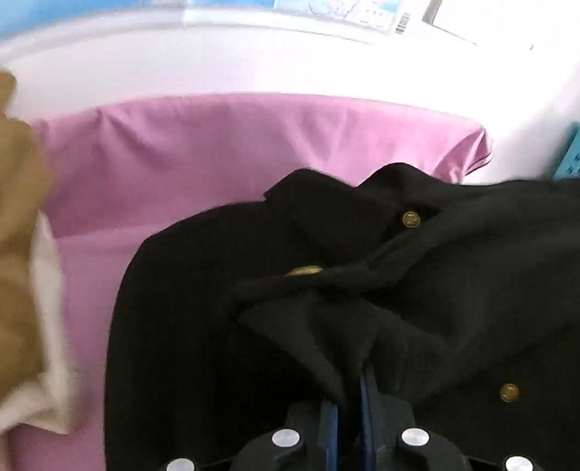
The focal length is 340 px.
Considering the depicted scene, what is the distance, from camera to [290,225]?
0.21 meters

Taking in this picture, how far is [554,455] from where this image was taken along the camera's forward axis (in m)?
0.09

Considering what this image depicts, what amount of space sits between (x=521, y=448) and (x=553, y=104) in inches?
24.39

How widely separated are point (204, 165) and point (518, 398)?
0.29m

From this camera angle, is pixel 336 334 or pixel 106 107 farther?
pixel 106 107

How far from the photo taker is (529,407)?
0.12 m

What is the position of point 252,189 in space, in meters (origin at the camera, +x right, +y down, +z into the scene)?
(-0.038, -0.046, 0.334)

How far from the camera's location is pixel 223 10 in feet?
0.70

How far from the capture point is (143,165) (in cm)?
26.8

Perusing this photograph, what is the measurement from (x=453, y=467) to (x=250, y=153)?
0.977ft

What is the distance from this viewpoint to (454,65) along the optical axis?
33.2 cm

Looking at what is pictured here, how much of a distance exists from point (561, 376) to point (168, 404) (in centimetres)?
19.2

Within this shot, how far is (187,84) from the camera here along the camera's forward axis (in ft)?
0.83

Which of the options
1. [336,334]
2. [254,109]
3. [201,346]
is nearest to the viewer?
[336,334]

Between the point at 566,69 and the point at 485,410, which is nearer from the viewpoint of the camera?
the point at 485,410

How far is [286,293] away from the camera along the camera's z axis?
0.434 feet

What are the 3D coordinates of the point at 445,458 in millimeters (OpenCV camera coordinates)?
(33, 48, 55)

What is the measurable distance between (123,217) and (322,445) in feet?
0.89

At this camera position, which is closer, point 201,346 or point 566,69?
point 201,346

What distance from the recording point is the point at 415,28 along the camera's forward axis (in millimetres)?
276

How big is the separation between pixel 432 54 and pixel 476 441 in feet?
1.20

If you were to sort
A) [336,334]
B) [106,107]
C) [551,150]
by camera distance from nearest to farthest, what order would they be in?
1. [336,334]
2. [106,107]
3. [551,150]

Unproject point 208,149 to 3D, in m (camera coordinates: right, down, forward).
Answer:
(-0.074, -0.078, 0.290)
